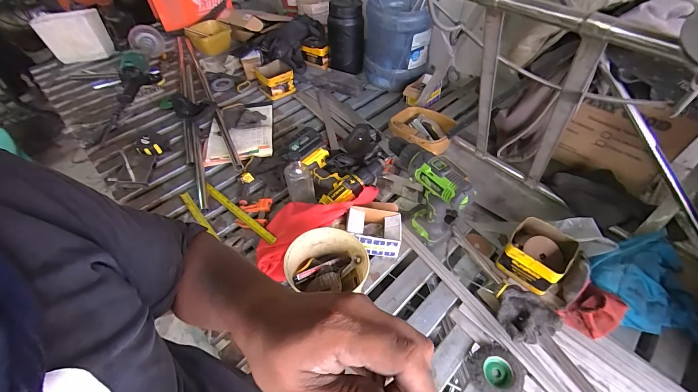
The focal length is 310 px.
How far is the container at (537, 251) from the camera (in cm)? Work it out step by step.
Opposite edges: (509, 238), (566, 274)
Actual span ≈ 15.3 cm
Span in the image = √((566 - 509)² + (274 - 238)²) = 67 px
Distance from the camera = focal length · actual span / span in the image = 310 · 15.3 / 67 = 70.8 cm
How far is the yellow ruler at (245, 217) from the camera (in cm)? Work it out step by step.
Opposite edges: (206, 187), (275, 241)
Actual span ≈ 23.7 cm
Span in the image = √((275 - 206)² + (241 - 187)²) = 88 px
Distance from the camera = focal length · actual span / span in the image = 310 · 23.7 / 88 = 83.5 cm
